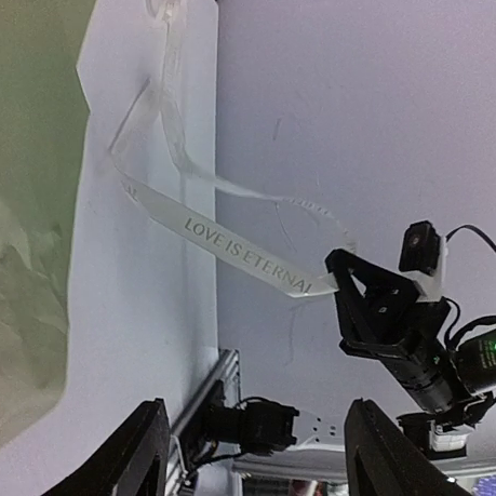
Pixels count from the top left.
lateral delta fingertips to the creased olive-green paper at (5, 106)
Tell me briefly. Around 13.1 cm to the left.
How much reach is still needed along the approach axis to get level with the creased olive-green paper at (5, 106)? Tell me briefly. 9.8 cm from the fingertips.
need the TCP aimed at the creased olive-green paper at (5, 106), camera frame up or down? Tell me briefly. That's a move up.
